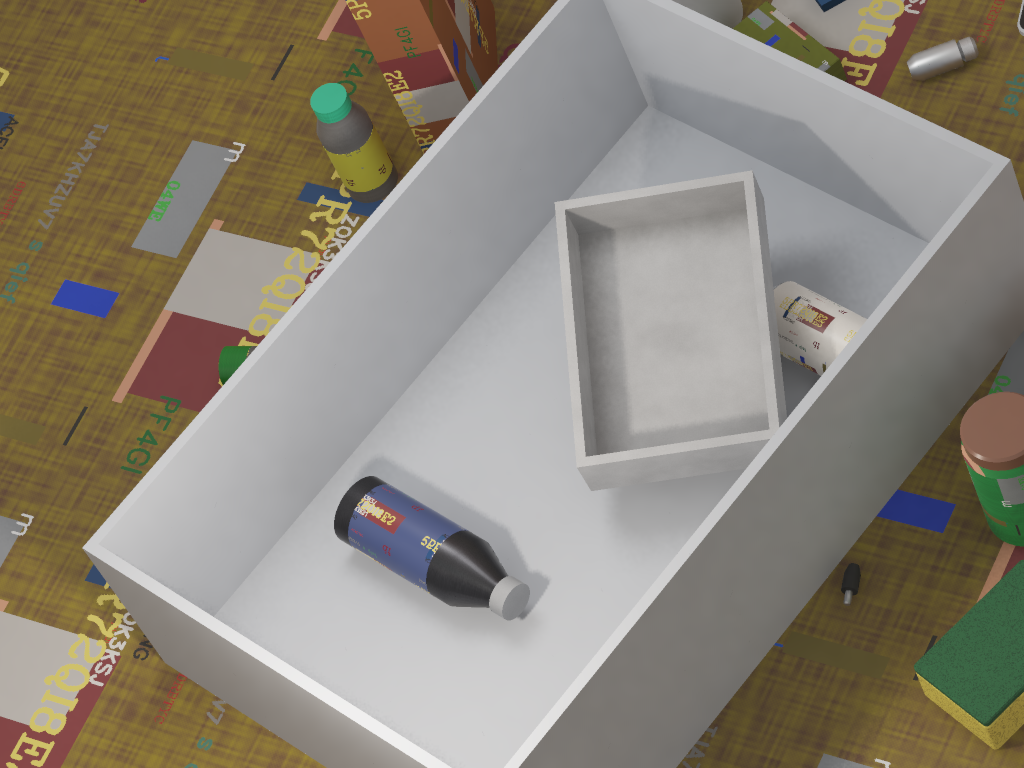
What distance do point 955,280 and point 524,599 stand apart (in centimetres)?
39.2

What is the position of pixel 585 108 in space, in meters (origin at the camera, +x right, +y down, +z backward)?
(0.057, -0.215, -3.106)

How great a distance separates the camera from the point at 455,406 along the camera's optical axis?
10.040ft

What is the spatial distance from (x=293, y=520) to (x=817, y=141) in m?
0.491

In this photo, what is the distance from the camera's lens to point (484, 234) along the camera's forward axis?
3.074 m

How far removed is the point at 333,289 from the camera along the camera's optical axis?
9.703ft

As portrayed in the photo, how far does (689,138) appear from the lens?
3139mm

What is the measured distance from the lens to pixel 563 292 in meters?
2.947

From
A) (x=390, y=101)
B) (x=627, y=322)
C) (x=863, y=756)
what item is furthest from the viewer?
(x=390, y=101)

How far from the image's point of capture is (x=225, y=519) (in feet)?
9.763

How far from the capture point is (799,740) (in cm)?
281.5

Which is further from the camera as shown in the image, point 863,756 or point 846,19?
point 846,19

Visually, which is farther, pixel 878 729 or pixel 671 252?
pixel 671 252

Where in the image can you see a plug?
(942, 58)

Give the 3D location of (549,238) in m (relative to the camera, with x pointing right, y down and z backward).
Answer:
(0.029, -0.114, -3.124)

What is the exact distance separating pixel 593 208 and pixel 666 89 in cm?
18.7

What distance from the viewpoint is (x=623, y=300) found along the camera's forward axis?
298.8 centimetres

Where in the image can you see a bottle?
(353, 144)

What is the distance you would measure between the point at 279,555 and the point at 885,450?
18.95 inches
